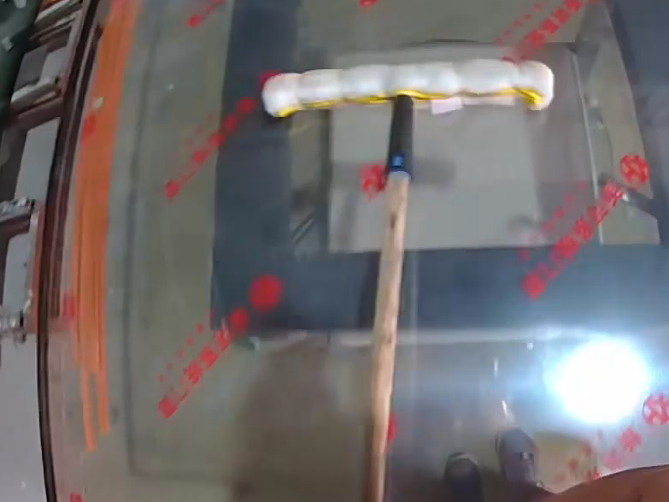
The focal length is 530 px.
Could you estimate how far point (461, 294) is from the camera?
0.645m

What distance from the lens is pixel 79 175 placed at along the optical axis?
1.592 metres

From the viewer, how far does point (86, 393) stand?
1436 millimetres

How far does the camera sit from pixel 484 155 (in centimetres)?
106.1

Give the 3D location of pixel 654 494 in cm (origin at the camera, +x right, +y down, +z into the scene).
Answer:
(22.7, 16.8, 29.3)

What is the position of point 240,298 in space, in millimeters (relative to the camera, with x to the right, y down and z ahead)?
(-123, 60, 676)

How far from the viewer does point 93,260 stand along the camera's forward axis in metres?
1.557

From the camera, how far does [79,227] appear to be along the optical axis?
5.147 feet

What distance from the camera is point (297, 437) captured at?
120.7cm

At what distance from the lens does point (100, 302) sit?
4.974 feet

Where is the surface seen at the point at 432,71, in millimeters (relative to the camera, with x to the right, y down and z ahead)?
(115, -225, 617)

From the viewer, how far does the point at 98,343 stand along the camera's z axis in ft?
4.835
